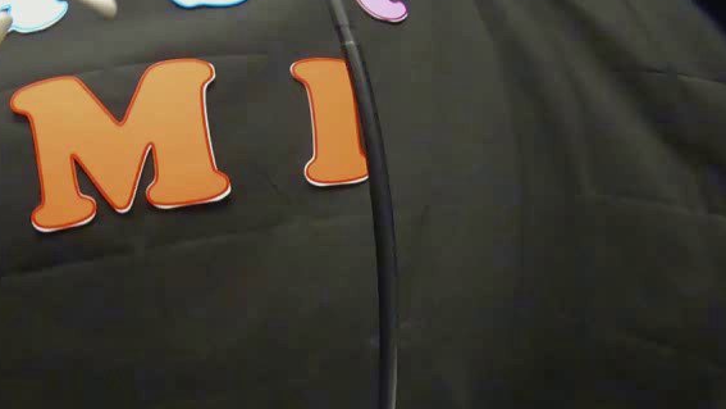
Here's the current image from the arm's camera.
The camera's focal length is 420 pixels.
Give me the depth of point column 41, row 19.
[a] 0.566 m
[b] 0.834 m
[c] 0.384 m
a

How far is point column 183, row 195 from where the picture was taken?
[a] 0.212 m
[b] 0.389 m
[c] 0.713 m
c

I want to know how far point column 41, row 19 is from point column 523, row 153.
[a] 0.872 m
[b] 1.247 m
b

Can you measure point column 418, row 276 to point column 290, row 81?
[a] 5.877 m
[b] 2.731 m
[c] 1.269 m
[d] 0.590 m
d

Which is more close to camera, point column 290, row 81 or point column 424, row 198?
[a] point column 424, row 198
[b] point column 290, row 81
b

Calculate the distance from point column 424, row 198 to point column 154, row 30.
[a] 0.725 m
[b] 0.380 m
a

